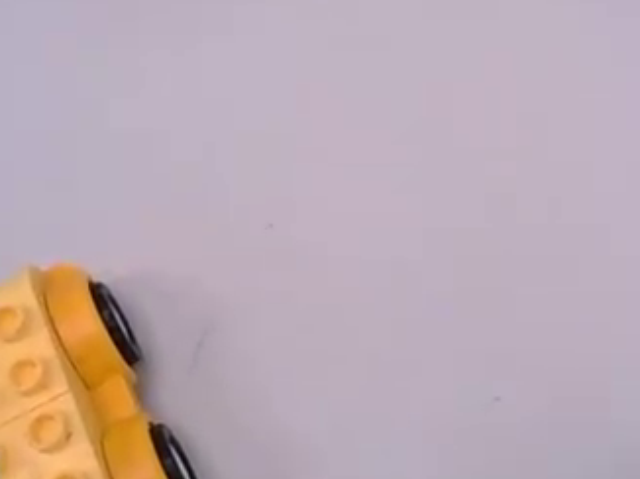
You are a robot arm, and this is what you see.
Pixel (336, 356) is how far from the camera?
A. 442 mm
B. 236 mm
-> B
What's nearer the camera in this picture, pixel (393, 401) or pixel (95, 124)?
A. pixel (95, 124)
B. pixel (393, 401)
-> B
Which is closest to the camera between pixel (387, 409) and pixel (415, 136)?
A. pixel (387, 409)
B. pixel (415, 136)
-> A
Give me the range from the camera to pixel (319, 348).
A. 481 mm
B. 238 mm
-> B
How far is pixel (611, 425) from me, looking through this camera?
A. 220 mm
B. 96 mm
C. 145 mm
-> A
